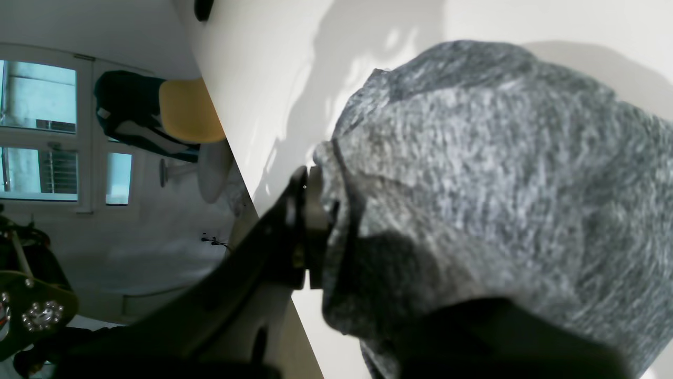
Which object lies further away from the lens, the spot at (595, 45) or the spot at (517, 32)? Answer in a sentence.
The spot at (517, 32) is the more distant one.
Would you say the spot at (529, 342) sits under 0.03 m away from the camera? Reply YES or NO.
NO
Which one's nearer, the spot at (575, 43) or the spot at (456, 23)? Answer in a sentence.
That would be the spot at (575, 43).
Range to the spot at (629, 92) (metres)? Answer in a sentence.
It's 0.137 m away.
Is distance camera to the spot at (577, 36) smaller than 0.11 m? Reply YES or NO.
NO
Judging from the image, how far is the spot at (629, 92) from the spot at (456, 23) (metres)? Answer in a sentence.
My estimate is 0.125 m.
